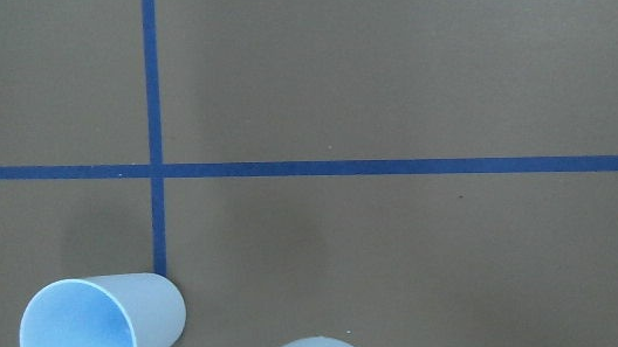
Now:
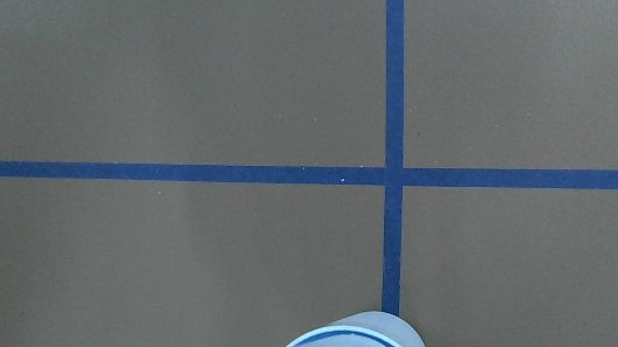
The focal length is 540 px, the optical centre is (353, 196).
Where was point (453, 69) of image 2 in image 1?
[194, 88]
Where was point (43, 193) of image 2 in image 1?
out of view
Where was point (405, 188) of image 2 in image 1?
[165, 179]
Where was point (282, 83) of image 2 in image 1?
[73, 101]
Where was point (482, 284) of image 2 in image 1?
[223, 249]
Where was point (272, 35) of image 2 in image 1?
[63, 64]
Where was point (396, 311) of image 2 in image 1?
[163, 272]
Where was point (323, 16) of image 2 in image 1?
[100, 49]
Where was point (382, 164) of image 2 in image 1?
[148, 161]
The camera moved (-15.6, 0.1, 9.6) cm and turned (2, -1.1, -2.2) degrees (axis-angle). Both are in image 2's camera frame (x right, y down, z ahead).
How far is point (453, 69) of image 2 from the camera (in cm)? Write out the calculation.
Same point in image 1: (194, 88)
Lens distortion: small
Corrected for the turn = (194, 88) rotated by (-2, 1.1, 2.2) degrees = (210, 102)
Parallax in x = 210 - 453 = -243 px
Pixels from centre = 210 - 353 = -143 px
Depth = (focal length · move right - pixels from centre · move ahead) / parallax = (540 · (-15.6) - (-143) · 9.6) / (-243) = (-8424 - (-1372.8)) / (-243) = -7051.2 / (-243) = 29.0 cm
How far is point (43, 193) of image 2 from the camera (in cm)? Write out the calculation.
Same point in image 1: out of view, so can't triangulate
Estimated depth ≈ 33.8 cm
